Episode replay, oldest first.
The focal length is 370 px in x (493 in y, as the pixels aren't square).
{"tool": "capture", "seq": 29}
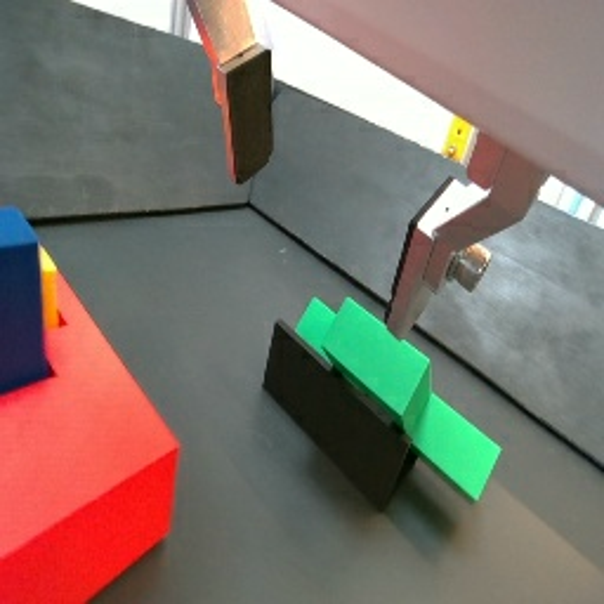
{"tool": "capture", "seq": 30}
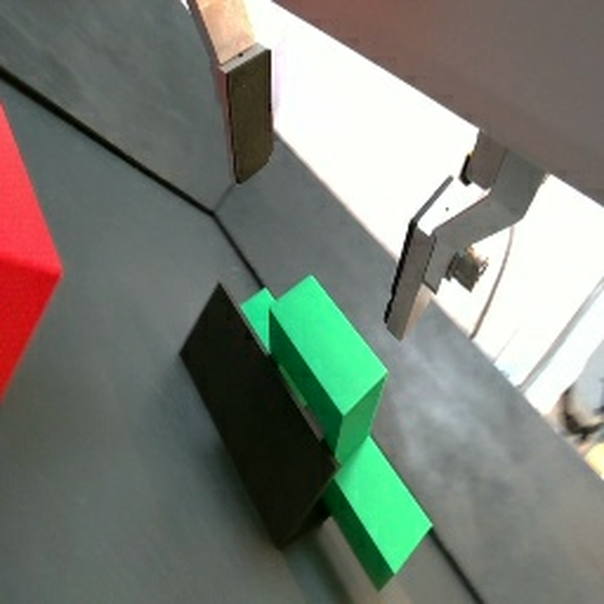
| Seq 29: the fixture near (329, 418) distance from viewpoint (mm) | 269 |
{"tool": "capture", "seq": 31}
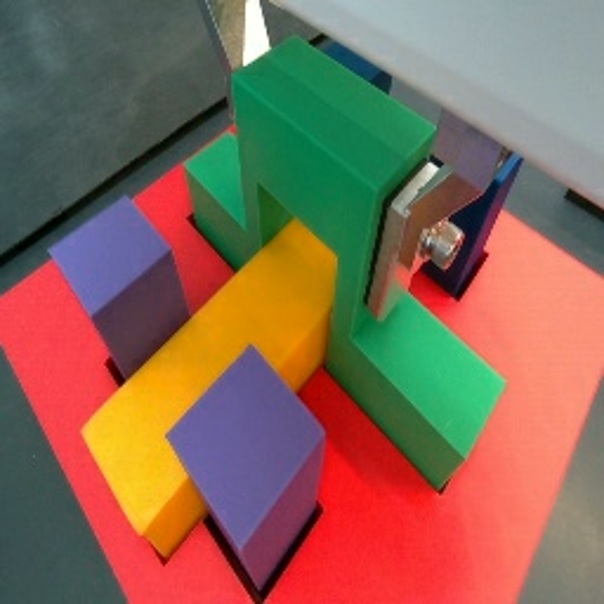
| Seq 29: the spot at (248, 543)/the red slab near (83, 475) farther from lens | spot at (248, 543) |
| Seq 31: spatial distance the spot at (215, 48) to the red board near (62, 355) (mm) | 122 |
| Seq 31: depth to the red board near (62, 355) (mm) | 168 |
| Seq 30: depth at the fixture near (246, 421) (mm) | 220 |
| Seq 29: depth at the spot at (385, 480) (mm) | 246 |
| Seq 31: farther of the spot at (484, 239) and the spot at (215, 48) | spot at (484, 239) |
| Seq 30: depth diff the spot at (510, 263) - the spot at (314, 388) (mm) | 396 |
